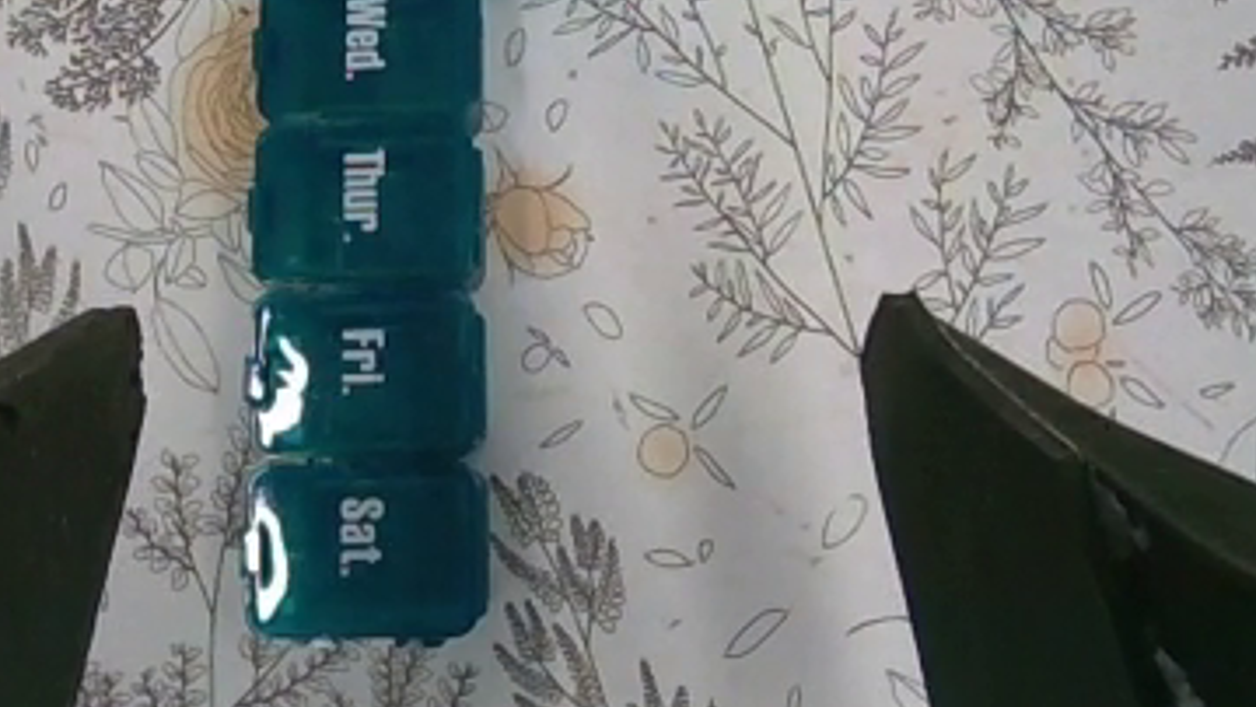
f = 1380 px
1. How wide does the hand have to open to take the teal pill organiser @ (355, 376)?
2.7 cm
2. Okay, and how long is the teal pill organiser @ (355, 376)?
4.0 cm
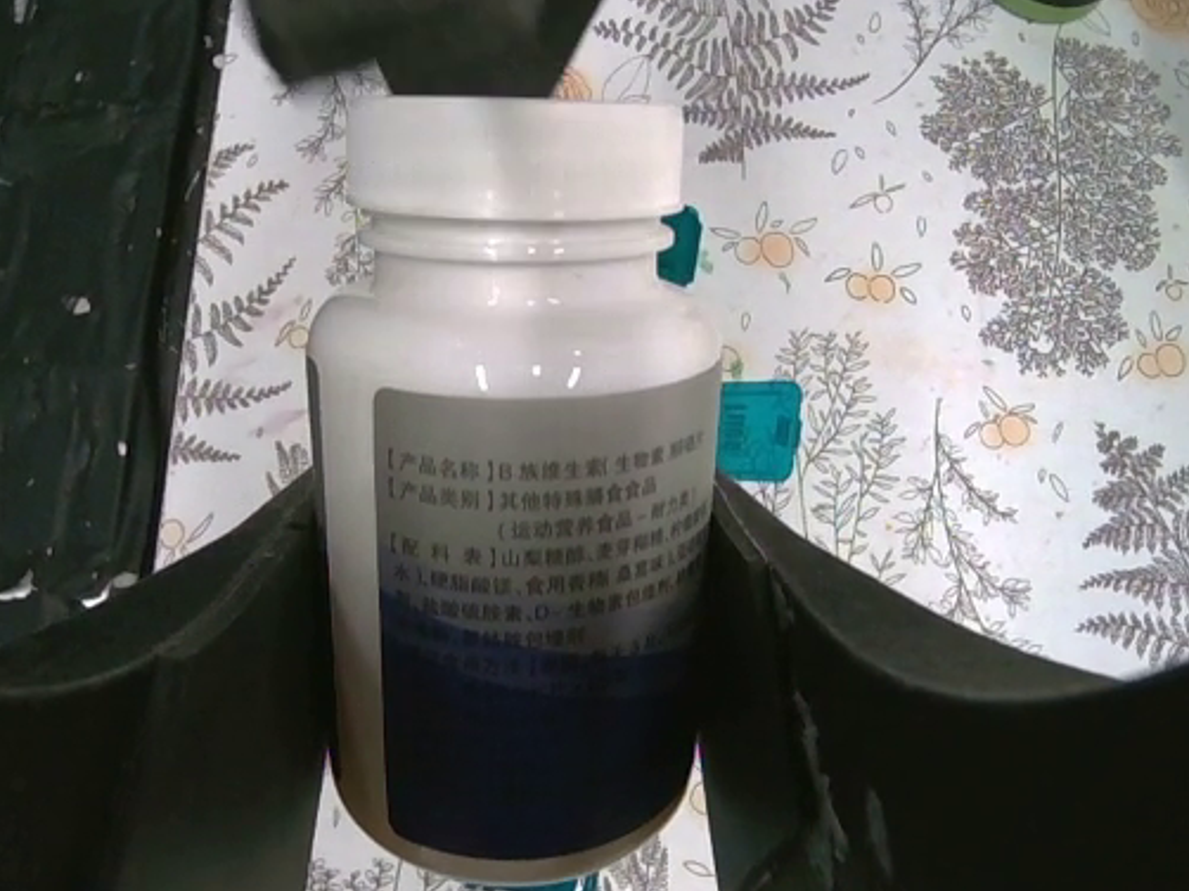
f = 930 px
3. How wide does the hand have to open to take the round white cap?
1.2 cm
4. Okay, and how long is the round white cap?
3.6 cm
